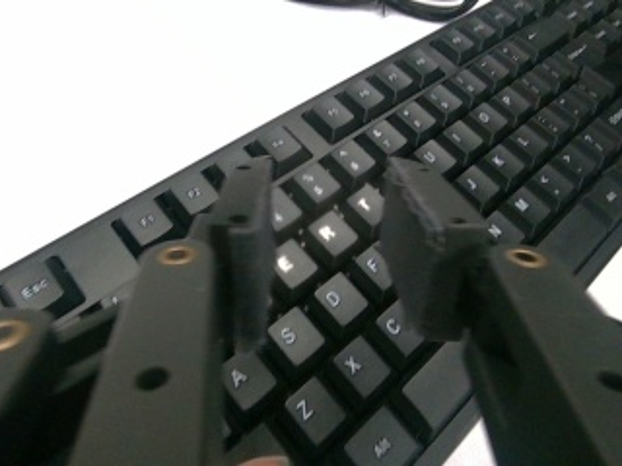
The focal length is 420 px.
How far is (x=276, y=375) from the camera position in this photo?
0.405 ft

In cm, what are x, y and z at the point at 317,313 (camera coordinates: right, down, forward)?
(0.2, 2.6, 13.5)

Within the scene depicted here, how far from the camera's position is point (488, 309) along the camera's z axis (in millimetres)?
75

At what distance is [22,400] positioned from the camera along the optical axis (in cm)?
5.2

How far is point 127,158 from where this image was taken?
0.170 metres

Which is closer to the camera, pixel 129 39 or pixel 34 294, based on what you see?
pixel 34 294

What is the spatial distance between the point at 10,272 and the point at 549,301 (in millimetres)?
143

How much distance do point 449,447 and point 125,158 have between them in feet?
0.513

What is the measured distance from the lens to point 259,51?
21.6 cm

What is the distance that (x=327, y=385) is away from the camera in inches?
4.93

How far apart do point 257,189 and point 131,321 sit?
4.1 cm

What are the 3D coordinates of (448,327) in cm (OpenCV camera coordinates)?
(2.8, 1.9, 8.6)

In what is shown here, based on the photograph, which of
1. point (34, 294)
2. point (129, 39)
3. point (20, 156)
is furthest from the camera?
point (129, 39)

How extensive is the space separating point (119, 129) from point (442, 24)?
0.192 metres

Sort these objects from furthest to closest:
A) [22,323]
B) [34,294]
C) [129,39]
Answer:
[129,39] > [34,294] > [22,323]

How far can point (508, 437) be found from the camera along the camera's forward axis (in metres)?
0.065

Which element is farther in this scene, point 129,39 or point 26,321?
point 129,39

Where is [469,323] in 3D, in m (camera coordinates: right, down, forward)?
(0.031, 0.018, 0.083)

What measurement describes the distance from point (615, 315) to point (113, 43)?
253 mm

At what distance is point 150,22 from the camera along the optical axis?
0.215 m

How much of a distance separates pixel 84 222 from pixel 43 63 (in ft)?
0.301

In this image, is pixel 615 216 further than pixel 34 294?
Yes

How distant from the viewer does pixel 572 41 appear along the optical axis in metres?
0.227
